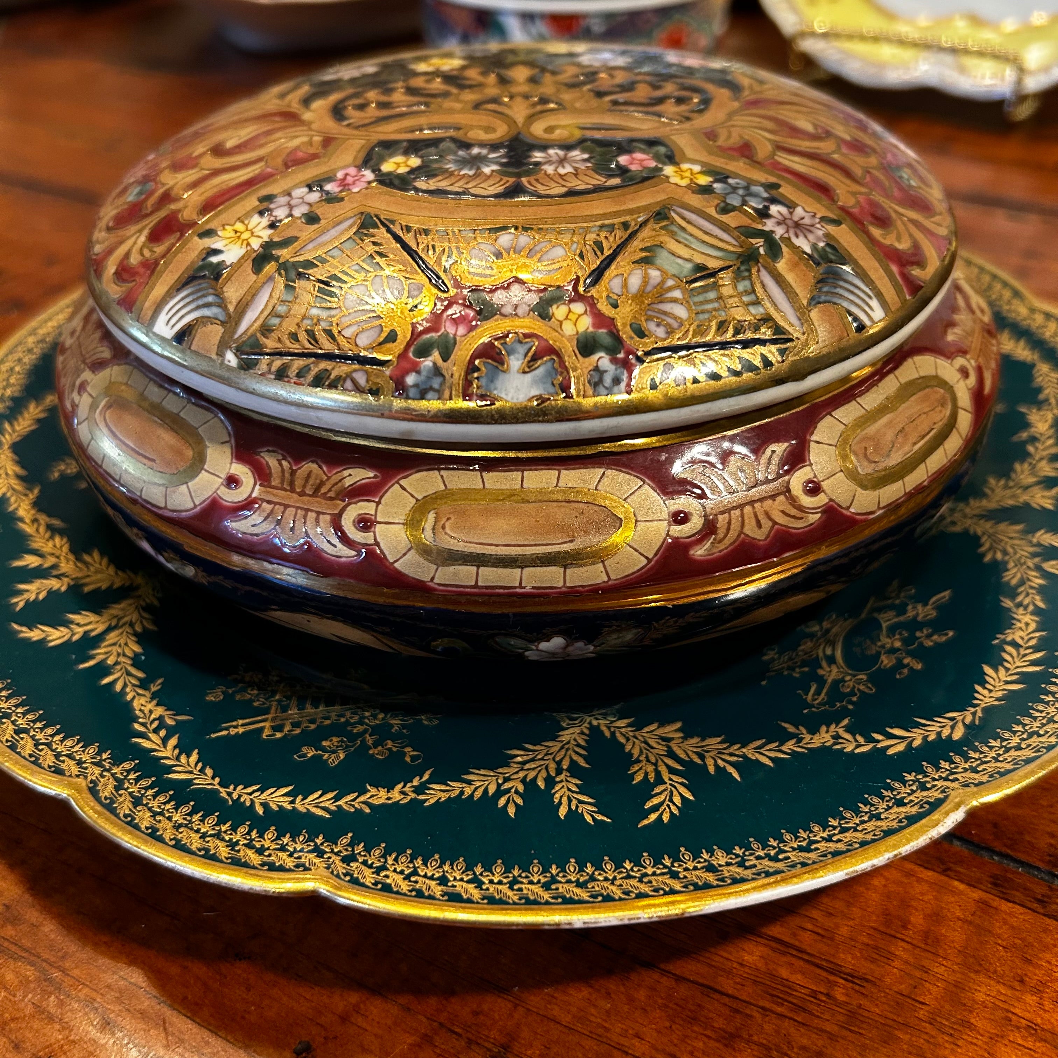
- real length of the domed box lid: 0.16 meters
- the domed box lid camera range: 0.30 meters
